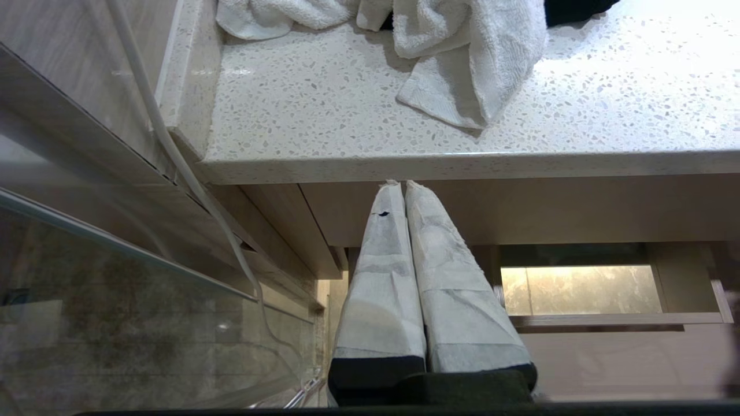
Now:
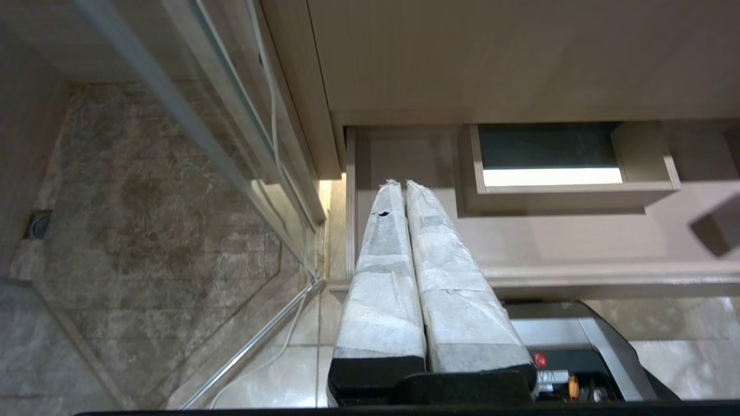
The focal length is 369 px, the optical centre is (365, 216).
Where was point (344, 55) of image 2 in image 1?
[348, 217]
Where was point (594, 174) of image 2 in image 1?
[624, 276]
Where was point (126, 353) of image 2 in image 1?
out of view
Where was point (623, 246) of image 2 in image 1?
[659, 369]
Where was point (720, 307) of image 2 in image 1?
out of view
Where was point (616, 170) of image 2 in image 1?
[649, 273]
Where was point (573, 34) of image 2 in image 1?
[629, 203]
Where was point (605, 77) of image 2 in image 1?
[656, 224]
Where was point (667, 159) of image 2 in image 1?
[714, 284]
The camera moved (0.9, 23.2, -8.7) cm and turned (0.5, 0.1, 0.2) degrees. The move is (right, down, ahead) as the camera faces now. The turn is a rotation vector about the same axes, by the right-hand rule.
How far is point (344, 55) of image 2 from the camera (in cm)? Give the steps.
Match in image 1: (348, 217)
Lens distortion: small
Corrected for the turn = (348, 217) rotated by (-0.5, -0.1, -0.2) degrees = (347, 220)
Shift in y = 220 − 55 = 165 px
Pixels from centre = 220 − 216 = 4 px
Depth = (focal length × move down − pixels from centre × move ahead) ÷ shift = (369 × 23.2 − 4 × (-8.7)) ÷ 165 = (8560.8 − (-34.8)) ÷ 165 = 8595.6 ÷ 165 = 52.1 cm
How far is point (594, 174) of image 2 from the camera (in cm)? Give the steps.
Match in image 1: (624, 276)
Lens distortion: small
Corrected for the turn = (624, 276) rotated by (-0.5, -0.1, -0.2) degrees = (624, 278)
Shift in y = 278 − 174 = 104 px
Pixels from centre = 278 − 216 = 62 px
Depth = (focal length × move down − pixels from centre × move ahead) ÷ shift = (369 × 23.2 − 62 × (-8.7)) ÷ 104 = (8560.8 − (-539.4)) ÷ 104 = 9100.2 ÷ 104 = 87.5 cm
